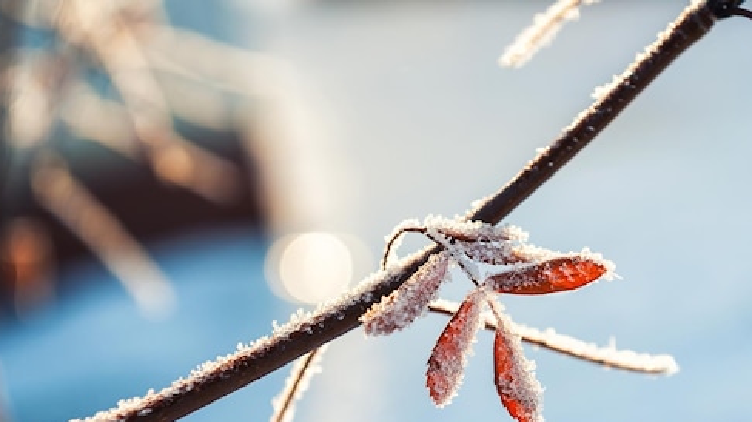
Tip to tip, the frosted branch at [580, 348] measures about 4 cm.
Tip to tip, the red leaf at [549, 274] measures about 2 cm.
